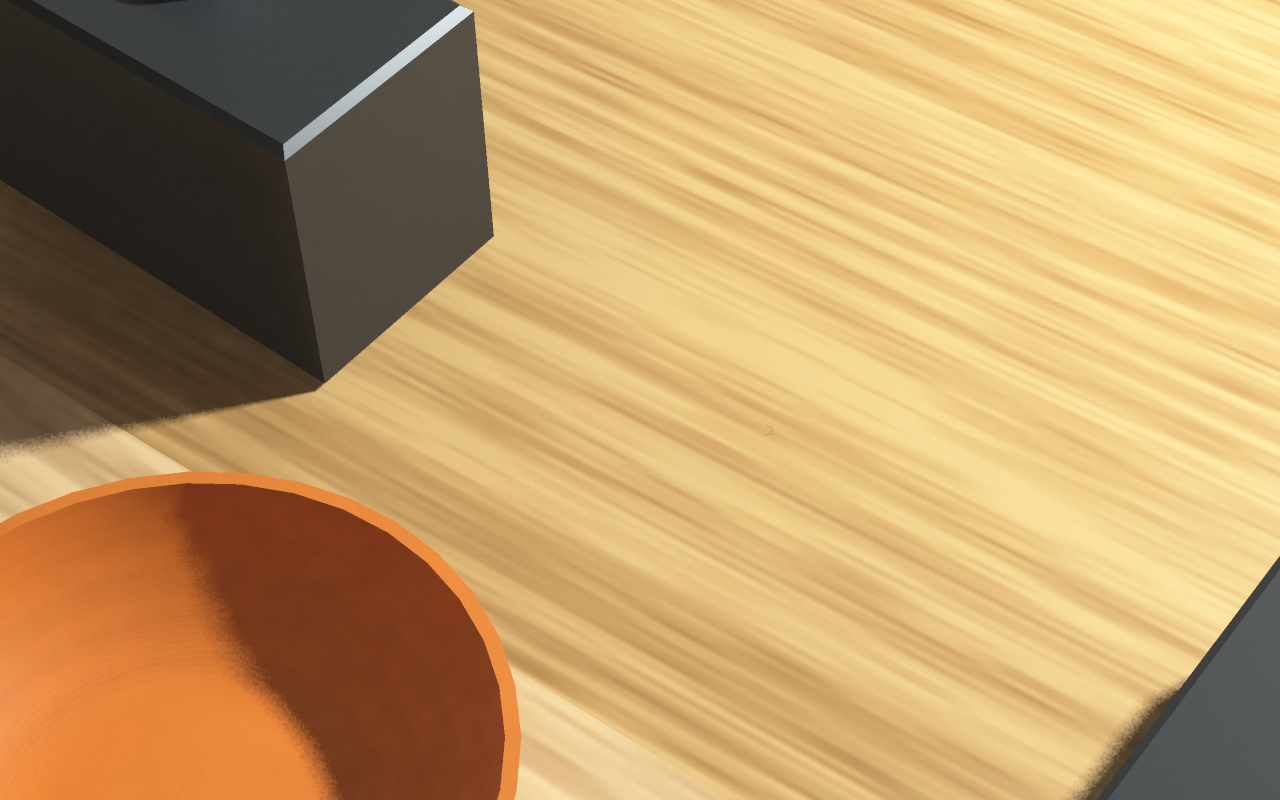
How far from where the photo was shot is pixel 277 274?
0.506m

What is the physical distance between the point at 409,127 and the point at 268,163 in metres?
0.039

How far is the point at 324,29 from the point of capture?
0.496 meters

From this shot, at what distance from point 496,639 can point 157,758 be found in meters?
0.074

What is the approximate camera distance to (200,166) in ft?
1.631

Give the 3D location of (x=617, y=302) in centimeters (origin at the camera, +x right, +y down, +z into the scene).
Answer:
(-0.5, -2.3, 54.2)

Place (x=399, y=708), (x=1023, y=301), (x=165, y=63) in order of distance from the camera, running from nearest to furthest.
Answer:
(x=399, y=708) → (x=165, y=63) → (x=1023, y=301)

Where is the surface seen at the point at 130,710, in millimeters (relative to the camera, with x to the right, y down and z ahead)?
(-102, 62, 465)

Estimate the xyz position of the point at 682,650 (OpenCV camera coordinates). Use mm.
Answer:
(9, 52, 478)

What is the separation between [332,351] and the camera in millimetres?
521

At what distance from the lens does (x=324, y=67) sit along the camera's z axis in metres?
0.488

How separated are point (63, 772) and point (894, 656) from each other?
6.63 inches

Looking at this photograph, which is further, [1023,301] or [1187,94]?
[1187,94]

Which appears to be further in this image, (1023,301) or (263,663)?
(1023,301)

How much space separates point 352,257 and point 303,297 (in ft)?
0.047

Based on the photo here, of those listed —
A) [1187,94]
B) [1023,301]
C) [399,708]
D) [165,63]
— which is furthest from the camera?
[1187,94]

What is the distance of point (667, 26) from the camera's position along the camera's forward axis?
60.6cm

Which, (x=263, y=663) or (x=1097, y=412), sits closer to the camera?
(x=263, y=663)

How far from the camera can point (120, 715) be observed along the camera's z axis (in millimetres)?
464

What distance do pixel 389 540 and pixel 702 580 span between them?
0.232ft

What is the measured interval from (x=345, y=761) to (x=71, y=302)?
150 mm

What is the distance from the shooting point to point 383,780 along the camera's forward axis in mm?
451

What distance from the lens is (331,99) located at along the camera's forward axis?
18.94 inches
